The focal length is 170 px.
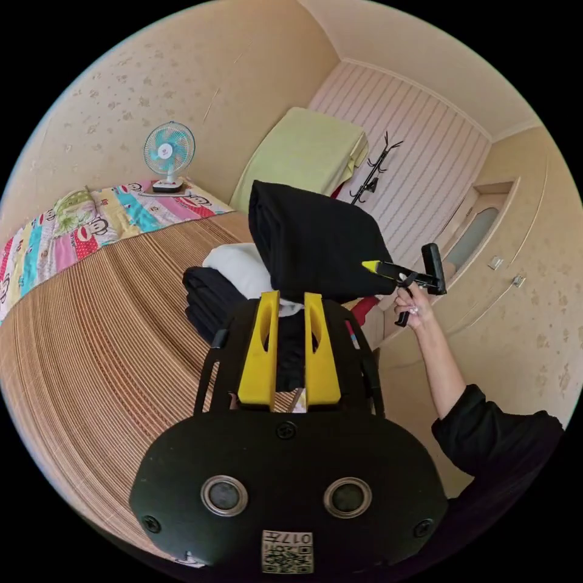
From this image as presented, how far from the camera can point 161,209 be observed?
0.668 metres

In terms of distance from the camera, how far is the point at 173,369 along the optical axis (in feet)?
0.982

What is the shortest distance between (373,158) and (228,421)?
220.2cm

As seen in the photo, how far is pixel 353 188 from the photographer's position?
160.2cm

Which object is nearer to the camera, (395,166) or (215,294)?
(215,294)

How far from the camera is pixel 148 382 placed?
0.824ft

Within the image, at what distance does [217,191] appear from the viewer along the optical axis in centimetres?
148.7

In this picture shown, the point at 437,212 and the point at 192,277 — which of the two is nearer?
the point at 192,277

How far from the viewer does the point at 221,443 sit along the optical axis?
0.041 metres

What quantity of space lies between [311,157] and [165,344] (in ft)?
6.029

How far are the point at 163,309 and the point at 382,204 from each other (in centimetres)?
213.8

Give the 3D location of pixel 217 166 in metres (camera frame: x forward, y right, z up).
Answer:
(1.249, -0.719, 1.230)

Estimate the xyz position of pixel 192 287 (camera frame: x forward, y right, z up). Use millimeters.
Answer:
(393, -257, 25)

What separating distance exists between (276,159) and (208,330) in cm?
181.7

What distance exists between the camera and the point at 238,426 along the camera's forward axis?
1.82 inches

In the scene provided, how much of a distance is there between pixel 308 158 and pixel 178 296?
169.8cm

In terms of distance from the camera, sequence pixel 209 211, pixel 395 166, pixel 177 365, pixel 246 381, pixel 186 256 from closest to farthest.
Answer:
pixel 246 381 < pixel 177 365 < pixel 186 256 < pixel 209 211 < pixel 395 166

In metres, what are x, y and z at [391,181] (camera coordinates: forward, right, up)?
(1.469, 1.087, 1.281)

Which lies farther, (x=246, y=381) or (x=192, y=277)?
(x=192, y=277)

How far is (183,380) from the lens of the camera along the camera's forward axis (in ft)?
0.967

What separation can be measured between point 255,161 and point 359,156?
1.105m

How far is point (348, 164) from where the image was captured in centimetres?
140.1

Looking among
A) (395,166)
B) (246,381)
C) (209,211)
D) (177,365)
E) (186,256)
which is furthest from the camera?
(395,166)
